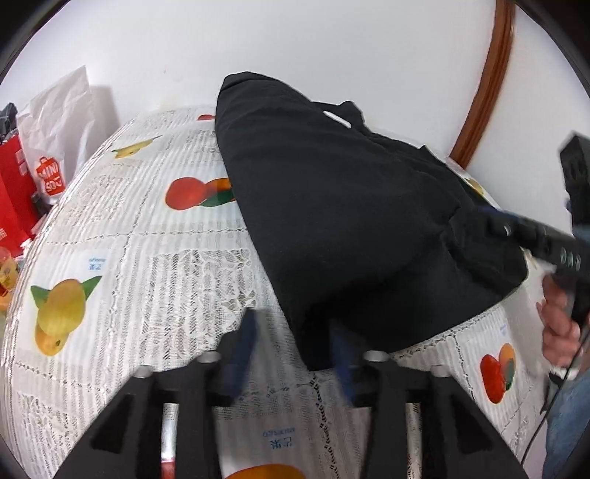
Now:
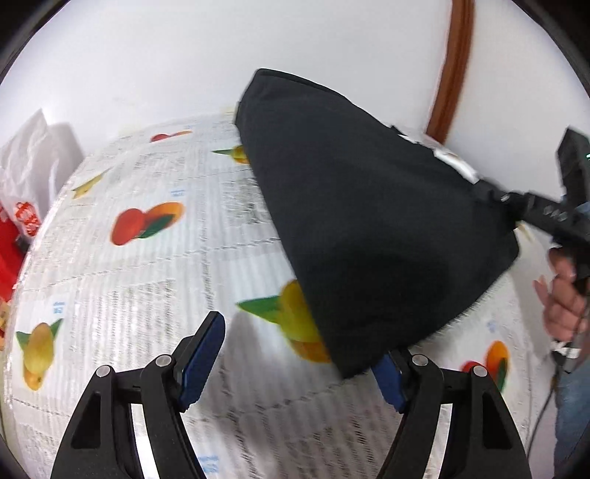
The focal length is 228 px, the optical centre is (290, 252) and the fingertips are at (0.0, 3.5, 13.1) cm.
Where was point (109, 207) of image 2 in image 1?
[160, 172]
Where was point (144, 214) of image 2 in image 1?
[205, 185]
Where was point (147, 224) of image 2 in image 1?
[209, 194]
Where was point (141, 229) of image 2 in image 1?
[203, 198]
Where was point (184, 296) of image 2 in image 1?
[257, 265]
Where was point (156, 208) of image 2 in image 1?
[217, 181]
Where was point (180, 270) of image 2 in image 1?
[249, 242]
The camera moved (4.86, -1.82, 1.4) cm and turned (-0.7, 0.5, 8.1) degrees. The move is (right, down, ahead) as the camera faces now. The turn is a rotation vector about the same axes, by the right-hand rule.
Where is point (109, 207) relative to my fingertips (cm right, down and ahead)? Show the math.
In image 1: (160, 172)
Lens distortion: too large to triangulate
Estimated depth ≈ 19.1 cm
Right of the camera ≈ -20.3 cm
Down from the camera ≈ -5.1 cm
From the fingertips = (right, down, depth) - fingertips = (-20.3, -5.1, 19.1) - (0.0, 3.5, 13.1) = (-20.3, -8.6, 6.0) cm
Between the fingers? no
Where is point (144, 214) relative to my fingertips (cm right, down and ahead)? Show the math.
In image 1: (205, 185)
Lens distortion: too large to triangulate
Estimated depth ≈ 18.5 cm
Right of the camera ≈ -14.1 cm
Down from the camera ≈ -3.6 cm
From the fingertips = (right, down, depth) - fingertips = (-14.1, -3.6, 18.5) - (0.0, 3.5, 13.1) = (-14.1, -7.1, 5.4) cm
Between the fingers? no
